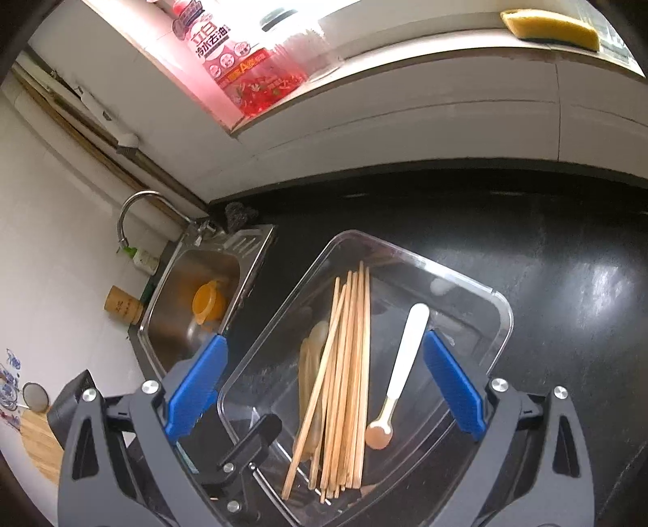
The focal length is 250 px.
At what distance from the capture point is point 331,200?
39.3 cm

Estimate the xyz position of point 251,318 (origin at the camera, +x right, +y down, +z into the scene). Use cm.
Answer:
(-11.2, 8.2, 36.1)

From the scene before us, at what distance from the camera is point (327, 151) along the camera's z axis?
0.326 m

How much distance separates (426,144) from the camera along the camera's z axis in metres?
0.250

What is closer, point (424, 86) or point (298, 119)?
point (424, 86)

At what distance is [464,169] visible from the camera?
241mm

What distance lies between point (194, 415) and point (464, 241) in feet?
0.895

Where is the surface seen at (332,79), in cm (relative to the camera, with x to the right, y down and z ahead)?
(0.8, -20.5, 22.0)

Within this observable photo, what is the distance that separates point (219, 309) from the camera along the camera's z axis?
679mm

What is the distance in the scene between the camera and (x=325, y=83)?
0.738 ft

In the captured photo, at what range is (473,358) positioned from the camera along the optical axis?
18.0 cm

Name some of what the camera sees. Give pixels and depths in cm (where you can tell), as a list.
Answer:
- wooden holder (121, 310): 64.0 cm
- yellow sponge (551, 24)
- red detergent bottle (247, 68): 24.3 cm

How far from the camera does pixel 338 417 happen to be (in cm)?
20.4

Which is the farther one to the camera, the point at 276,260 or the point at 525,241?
the point at 276,260

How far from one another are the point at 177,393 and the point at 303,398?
201mm

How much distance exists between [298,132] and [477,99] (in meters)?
0.235

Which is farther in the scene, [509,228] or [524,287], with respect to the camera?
[509,228]

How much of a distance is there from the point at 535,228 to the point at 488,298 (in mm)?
123
